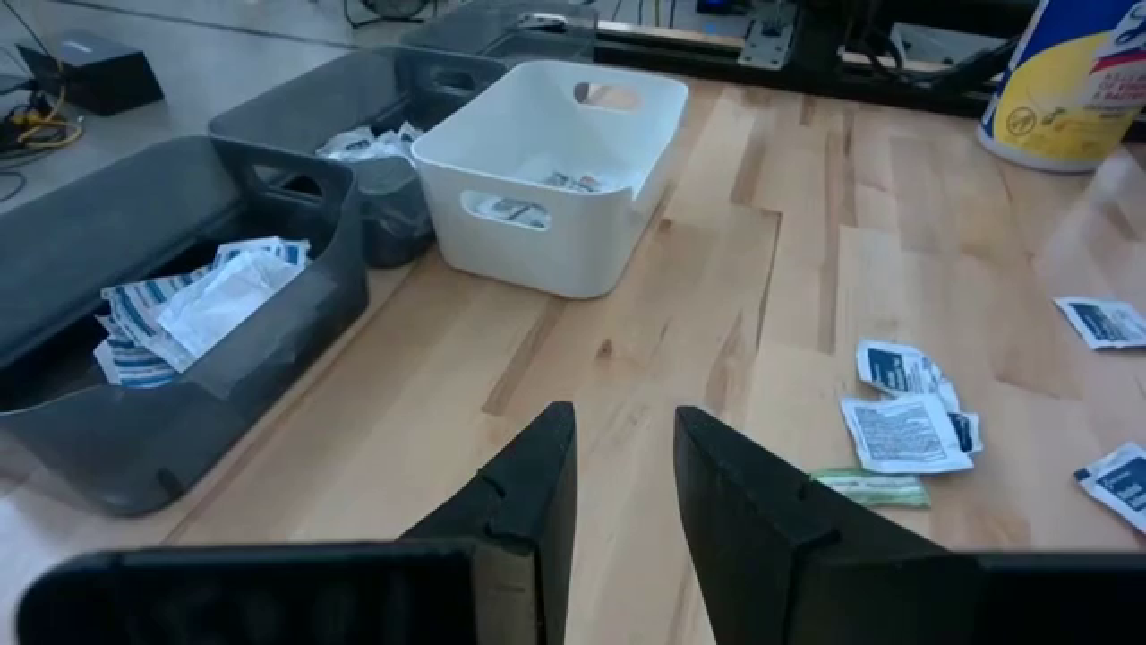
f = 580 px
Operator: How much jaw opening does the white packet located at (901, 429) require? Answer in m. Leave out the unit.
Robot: 0.049
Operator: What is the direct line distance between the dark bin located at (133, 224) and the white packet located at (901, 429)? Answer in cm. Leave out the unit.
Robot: 44.0
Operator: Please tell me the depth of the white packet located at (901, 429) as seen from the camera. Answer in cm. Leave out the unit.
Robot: 29.5
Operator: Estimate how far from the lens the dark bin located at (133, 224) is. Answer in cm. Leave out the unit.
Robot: 33.3
